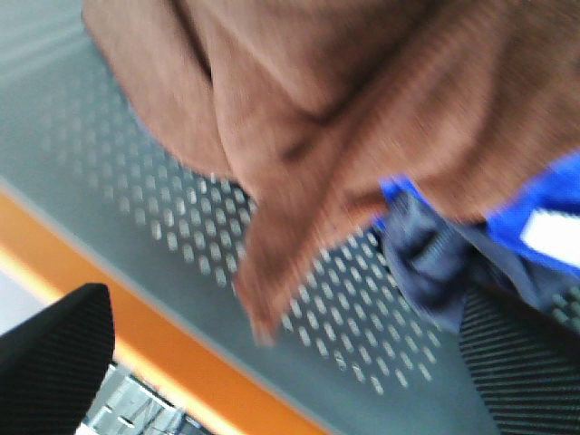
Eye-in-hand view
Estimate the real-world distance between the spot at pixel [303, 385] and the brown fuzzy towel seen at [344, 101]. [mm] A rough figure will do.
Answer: 133 mm
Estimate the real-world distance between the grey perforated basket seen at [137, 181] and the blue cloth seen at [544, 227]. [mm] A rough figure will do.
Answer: 208 mm
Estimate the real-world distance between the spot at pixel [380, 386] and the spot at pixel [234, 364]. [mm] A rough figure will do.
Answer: 76 mm
